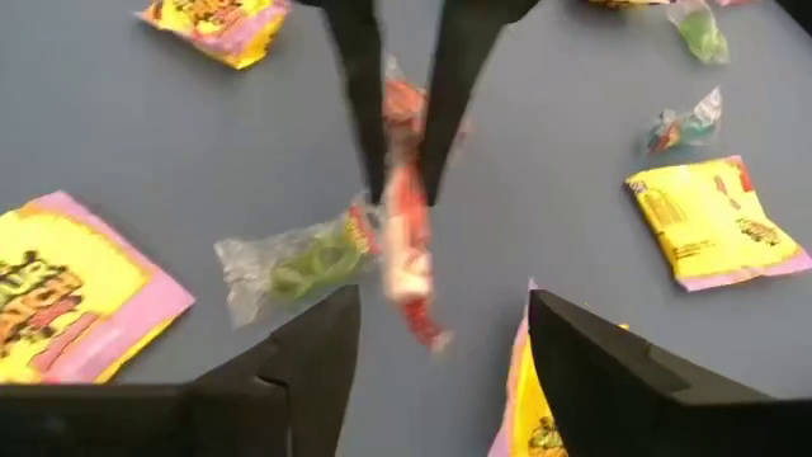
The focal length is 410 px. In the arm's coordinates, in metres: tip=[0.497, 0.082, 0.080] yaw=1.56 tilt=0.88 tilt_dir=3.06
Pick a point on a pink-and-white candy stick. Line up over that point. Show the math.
Pink-and-white candy stick: at (405, 235)
Spot straight below the gripper: (418, 364)
Offset right in the image ≈ -0.012 m
Offset up in the image ≈ 0.014 m
Image right, in the arm's axes = (cos(yaw), sin(yaw)) = (cos(1.56), sin(1.56)) = (0.011, 1.000)
Image up, in the arm's axes = (-sin(yaw), cos(yaw)) = (-1.000, 0.011)
Move = offset right · image right + offset up · image up = -0.012 · (0.011, 1.000) + 0.014 · (-1.000, 0.011) = (-0.014, -0.012) m
New position = tip + move = (0.497, 0.082) + (-0.014, -0.012) = (0.483, 0.070) m
Length of the move = √((-0.014)² + (-0.012)²) = 0.018 m
Lined up before the move (within 0.02 m)? 0.018 < 0.02, so yes
